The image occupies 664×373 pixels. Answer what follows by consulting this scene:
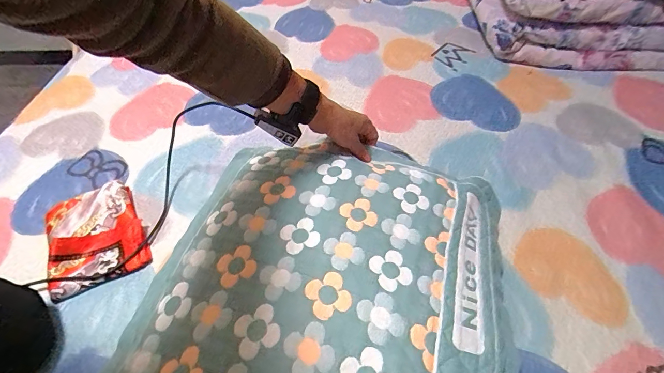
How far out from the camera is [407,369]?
324 millimetres

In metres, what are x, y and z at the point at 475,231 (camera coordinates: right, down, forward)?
(0.197, 0.061, 0.478)

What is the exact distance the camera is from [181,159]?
65.5 cm

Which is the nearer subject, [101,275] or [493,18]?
[101,275]

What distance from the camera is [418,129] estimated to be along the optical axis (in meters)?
0.70

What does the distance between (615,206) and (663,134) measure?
0.26m

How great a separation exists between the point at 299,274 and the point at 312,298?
3.5 cm

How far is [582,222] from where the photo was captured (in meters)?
0.56

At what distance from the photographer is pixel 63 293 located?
486mm

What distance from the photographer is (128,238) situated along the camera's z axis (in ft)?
1.76

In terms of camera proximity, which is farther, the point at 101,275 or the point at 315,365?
the point at 101,275

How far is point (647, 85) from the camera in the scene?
2.666 feet

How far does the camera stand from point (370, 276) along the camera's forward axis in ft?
1.28

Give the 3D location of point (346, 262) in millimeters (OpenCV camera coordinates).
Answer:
(16, 88, 402)

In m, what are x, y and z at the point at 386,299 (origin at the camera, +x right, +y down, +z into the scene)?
(0.058, 0.121, 0.372)

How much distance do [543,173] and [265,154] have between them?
492mm

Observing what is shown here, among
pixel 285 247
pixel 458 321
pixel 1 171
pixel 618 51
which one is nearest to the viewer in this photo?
pixel 458 321

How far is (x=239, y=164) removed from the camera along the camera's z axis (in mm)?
564

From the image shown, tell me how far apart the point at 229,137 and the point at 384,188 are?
0.36m

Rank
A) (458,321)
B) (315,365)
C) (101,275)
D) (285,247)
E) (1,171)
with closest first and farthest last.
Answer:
(315,365)
(458,321)
(285,247)
(101,275)
(1,171)

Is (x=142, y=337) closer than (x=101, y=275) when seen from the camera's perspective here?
Yes

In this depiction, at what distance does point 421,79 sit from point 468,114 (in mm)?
153

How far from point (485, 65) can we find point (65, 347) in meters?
0.95
